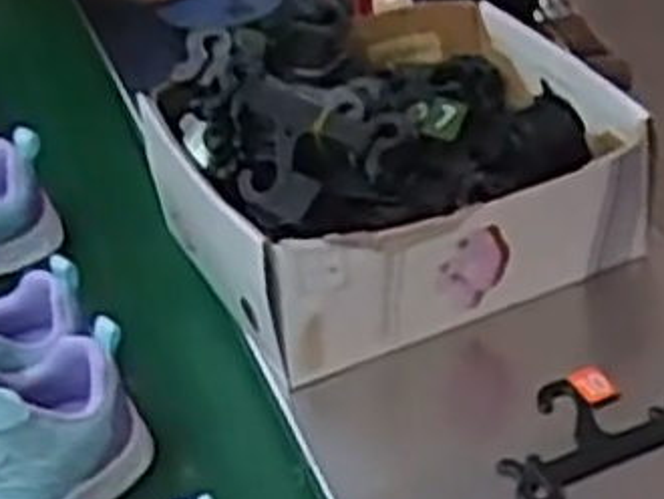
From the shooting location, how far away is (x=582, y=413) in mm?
645

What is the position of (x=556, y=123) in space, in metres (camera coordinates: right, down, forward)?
(0.113, -0.063, 0.681)

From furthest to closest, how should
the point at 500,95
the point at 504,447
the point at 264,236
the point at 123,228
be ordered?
the point at 123,228 → the point at 500,95 → the point at 504,447 → the point at 264,236

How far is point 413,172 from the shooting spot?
704 mm

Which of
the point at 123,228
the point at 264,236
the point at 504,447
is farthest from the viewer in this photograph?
the point at 123,228

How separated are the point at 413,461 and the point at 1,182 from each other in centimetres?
33.2

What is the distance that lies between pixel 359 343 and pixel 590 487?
0.452 ft

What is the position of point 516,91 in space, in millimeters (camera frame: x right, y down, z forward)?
(112, -96, 822)

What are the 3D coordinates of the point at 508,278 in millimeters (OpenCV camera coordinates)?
(91, 15, 695)

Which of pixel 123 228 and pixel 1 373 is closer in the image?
pixel 1 373

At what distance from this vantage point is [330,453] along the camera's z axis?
2.216ft

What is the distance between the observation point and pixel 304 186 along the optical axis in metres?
0.66

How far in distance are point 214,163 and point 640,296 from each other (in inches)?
9.57

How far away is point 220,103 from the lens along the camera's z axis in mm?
695

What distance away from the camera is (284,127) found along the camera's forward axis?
684 mm

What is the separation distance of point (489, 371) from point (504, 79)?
19.8 centimetres

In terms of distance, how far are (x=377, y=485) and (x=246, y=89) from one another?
0.21 m

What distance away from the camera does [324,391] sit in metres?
0.68

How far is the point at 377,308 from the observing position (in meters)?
0.66

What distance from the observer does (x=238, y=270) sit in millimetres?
669

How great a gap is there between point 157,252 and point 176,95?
11.3 centimetres

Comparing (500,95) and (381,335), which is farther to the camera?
(500,95)
